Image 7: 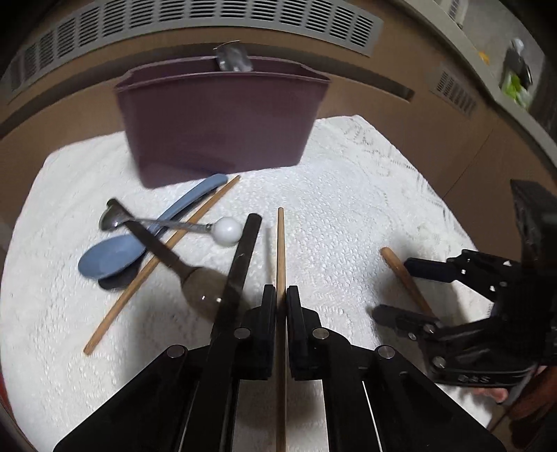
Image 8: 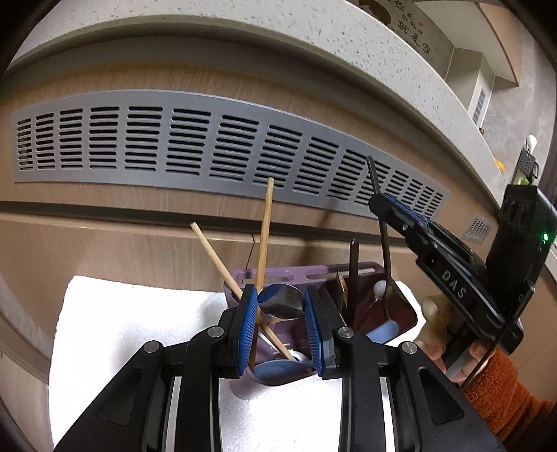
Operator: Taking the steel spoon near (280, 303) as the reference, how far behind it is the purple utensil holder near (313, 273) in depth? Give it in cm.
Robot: 8.0
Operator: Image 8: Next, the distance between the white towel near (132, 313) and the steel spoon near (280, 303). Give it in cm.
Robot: 18.8
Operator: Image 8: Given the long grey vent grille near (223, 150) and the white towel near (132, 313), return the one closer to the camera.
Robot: long grey vent grille
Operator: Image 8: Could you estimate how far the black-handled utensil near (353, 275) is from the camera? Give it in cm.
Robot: 18.2
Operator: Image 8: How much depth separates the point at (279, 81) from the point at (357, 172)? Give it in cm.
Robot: 6.8
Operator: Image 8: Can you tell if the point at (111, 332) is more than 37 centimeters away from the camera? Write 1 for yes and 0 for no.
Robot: 0
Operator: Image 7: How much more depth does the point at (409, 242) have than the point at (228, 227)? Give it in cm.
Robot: 4.7
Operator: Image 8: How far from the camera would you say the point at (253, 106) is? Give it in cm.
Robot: 13.7
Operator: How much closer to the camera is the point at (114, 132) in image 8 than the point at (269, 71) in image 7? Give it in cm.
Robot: 7.4
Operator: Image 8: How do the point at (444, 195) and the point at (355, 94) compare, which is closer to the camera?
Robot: point at (355, 94)
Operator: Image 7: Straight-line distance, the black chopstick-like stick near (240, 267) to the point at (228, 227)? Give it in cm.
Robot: 3.0
